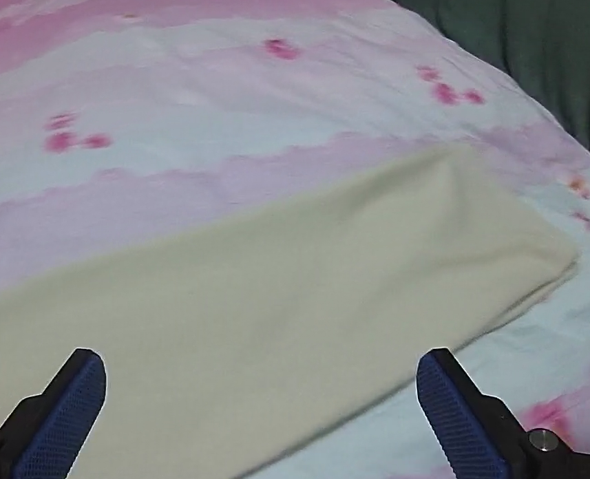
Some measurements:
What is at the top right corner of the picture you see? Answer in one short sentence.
It is a dark green surface that looks like fabric.
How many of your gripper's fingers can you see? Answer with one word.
Two
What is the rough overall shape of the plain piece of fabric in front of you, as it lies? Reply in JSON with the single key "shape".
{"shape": "long strip"}
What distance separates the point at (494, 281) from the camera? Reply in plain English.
About 17.5 inches from the camera.
